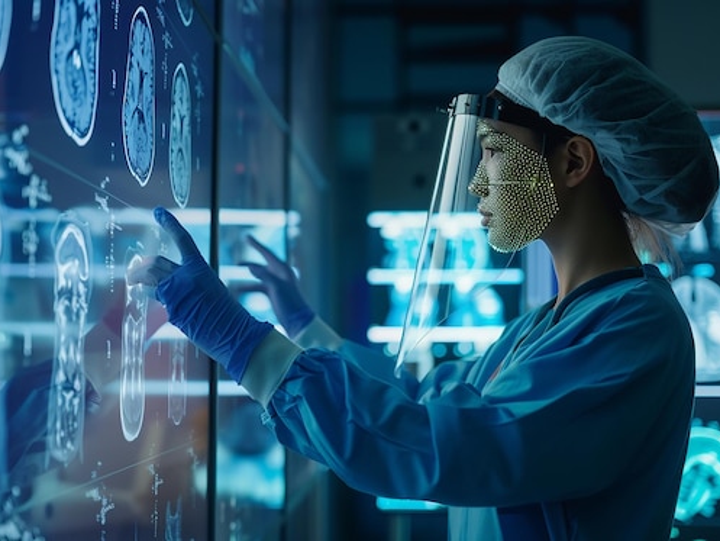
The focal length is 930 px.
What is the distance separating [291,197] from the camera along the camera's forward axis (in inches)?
117

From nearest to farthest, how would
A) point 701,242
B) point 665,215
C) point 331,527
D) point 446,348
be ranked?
point 665,215 < point 701,242 < point 446,348 < point 331,527

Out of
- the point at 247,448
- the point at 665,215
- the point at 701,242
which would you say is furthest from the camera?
the point at 701,242

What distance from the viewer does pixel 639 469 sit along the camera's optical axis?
125 centimetres

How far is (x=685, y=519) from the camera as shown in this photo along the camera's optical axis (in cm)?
271

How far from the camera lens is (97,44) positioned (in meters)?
1.07

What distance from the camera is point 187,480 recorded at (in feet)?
5.11

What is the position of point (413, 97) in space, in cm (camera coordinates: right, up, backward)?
(31, 101, -541)

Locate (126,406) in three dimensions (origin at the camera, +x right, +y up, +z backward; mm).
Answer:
(-300, -175, -1199)

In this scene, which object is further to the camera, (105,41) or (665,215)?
(665,215)

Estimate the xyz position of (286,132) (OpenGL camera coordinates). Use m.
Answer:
(-0.23, 0.43, -2.90)

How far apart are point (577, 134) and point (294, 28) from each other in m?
2.03

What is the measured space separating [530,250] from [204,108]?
174 centimetres

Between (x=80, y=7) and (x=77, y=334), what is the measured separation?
0.35m

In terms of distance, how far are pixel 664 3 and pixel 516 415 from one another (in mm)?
4128

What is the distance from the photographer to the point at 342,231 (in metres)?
5.27

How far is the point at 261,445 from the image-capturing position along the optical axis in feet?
7.73

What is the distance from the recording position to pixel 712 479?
2764 millimetres

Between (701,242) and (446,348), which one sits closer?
(701,242)

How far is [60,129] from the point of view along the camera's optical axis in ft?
3.08

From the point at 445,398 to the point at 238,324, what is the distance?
0.90 ft

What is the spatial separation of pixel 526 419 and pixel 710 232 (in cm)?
197

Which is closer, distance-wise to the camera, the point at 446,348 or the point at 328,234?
the point at 446,348
